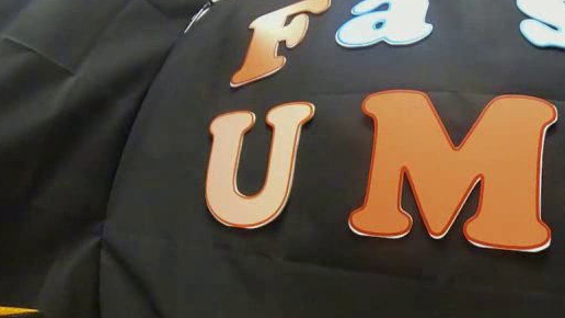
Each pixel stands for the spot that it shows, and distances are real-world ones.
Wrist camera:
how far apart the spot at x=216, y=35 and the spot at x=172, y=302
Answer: about 35.9 inches
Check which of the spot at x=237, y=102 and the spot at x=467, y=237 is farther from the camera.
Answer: the spot at x=237, y=102
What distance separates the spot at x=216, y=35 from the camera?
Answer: about 43.7 inches
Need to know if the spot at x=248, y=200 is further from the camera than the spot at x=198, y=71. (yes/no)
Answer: no
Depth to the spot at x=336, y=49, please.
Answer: about 31.9 inches
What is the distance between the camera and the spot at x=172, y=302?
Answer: about 33.4 inches
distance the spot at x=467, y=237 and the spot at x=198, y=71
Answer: about 36.9 inches
